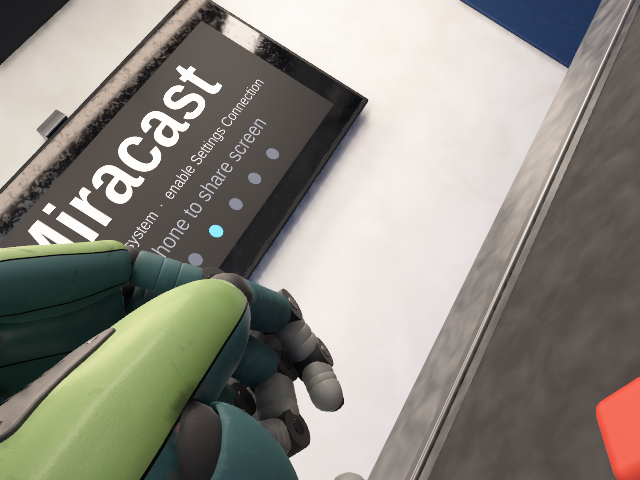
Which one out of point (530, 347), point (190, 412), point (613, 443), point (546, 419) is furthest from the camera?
point (530, 347)

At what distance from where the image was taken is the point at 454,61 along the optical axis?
118.93 inches

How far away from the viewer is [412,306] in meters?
2.51

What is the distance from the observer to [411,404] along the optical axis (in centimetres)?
73.8

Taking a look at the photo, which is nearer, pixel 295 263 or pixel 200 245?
pixel 200 245

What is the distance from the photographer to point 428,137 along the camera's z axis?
2826mm

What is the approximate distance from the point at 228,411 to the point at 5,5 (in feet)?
10.02

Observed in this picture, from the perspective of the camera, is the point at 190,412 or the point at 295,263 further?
the point at 295,263

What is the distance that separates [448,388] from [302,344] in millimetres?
480

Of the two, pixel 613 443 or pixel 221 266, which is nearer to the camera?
pixel 613 443

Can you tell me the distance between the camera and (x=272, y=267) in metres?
2.44

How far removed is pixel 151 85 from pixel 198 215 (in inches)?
32.44

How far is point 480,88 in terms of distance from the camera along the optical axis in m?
3.00

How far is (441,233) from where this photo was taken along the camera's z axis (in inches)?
104.78

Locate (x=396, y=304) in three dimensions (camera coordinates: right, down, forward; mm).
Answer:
(439, 370, 2498)

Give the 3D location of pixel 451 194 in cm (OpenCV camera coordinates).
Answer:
(82.9, -28.7, 274.3)

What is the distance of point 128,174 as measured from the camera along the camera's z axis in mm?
2321

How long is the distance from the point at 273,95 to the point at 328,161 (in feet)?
1.66

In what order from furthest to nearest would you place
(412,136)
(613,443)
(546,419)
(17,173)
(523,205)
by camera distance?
1. (412,136)
2. (17,173)
3. (523,205)
4. (546,419)
5. (613,443)

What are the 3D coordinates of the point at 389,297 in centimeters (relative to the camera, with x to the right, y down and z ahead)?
(40.0, 33.1, 250.3)

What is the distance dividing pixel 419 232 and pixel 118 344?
2625mm

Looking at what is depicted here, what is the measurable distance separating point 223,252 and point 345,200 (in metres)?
0.80

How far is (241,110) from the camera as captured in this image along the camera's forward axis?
8.285ft
